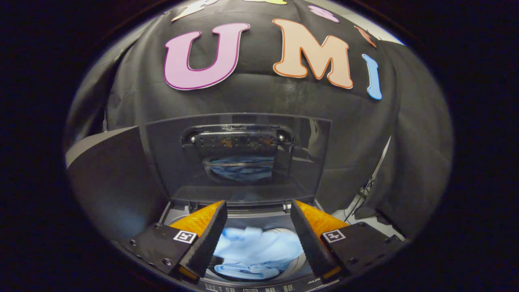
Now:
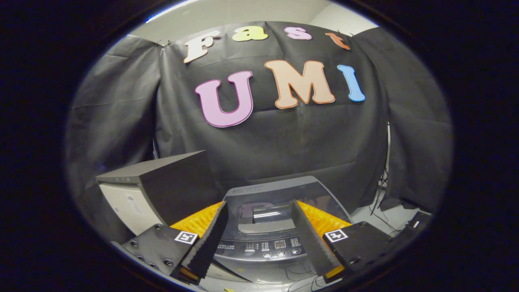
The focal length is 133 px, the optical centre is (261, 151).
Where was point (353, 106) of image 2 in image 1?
[368, 102]
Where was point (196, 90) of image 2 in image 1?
[167, 43]
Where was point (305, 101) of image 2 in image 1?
[318, 76]
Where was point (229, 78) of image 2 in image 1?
[215, 29]
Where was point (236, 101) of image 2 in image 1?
[214, 56]
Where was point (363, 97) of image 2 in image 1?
[380, 96]
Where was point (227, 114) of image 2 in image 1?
[195, 71]
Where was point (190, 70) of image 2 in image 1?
[172, 26]
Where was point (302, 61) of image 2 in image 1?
[324, 33]
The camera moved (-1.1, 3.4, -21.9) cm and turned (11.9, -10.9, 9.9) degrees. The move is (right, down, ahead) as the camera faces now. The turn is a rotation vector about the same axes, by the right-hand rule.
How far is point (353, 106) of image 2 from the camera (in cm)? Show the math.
Same point in image 1: (368, 102)
Lens distortion: too large to triangulate
Depth by eye ≈ 58.2 cm
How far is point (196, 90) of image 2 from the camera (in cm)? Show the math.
Same point in image 1: (167, 43)
Lens distortion: too large to triangulate
Depth by eye ≈ 57.0 cm
